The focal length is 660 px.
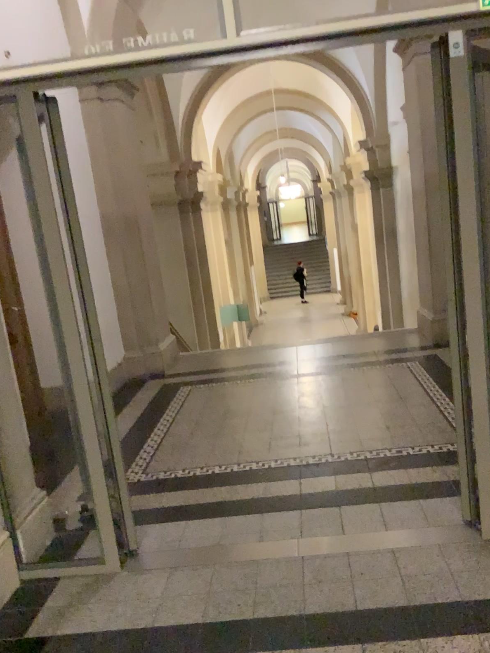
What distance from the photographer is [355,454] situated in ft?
13.1

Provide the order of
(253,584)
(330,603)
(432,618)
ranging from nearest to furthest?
(432,618) < (330,603) < (253,584)

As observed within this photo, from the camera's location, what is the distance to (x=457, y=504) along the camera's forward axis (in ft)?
10.3

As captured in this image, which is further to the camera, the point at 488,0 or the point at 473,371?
the point at 473,371

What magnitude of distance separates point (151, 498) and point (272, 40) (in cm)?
244

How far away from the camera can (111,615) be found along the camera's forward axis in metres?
2.64

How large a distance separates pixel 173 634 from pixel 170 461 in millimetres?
1807

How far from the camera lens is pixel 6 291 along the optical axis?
3600 millimetres

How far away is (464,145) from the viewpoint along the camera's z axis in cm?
259

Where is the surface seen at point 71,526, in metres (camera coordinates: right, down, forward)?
(-0.92, 1.05, 3.47)

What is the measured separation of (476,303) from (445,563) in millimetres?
1102

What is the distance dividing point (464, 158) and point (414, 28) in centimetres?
52

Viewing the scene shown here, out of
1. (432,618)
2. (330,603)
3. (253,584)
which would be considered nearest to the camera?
(432,618)

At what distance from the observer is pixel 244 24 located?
8.46 ft

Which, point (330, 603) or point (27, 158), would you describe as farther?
point (27, 158)

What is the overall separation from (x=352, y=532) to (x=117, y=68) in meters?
2.28

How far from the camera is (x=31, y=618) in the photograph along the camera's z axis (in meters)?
2.70

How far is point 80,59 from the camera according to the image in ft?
8.67

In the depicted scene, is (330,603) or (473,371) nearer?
(330,603)

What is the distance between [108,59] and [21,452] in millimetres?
1896

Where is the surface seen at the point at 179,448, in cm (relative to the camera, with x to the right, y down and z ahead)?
(-44, 83, 445)

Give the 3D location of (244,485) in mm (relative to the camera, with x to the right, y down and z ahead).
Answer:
(-3, 920, 3773)

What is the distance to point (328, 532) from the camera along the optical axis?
10.2 feet
